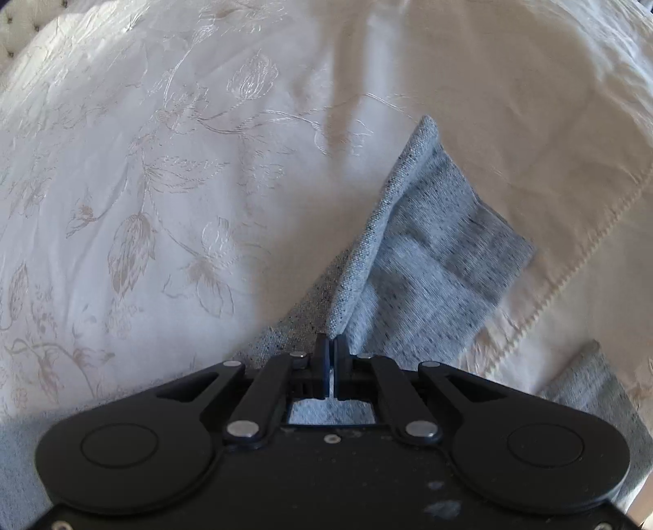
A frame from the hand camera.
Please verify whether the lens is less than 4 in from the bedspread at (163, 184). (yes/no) No.
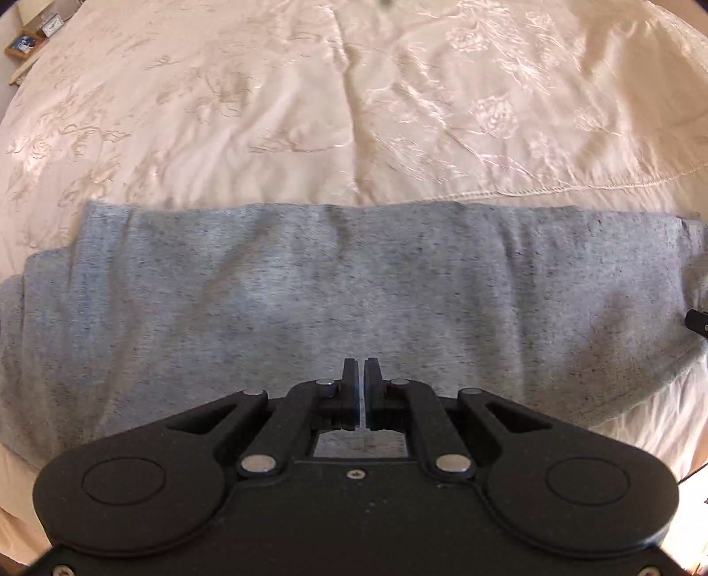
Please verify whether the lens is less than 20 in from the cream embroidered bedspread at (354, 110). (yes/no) Yes.
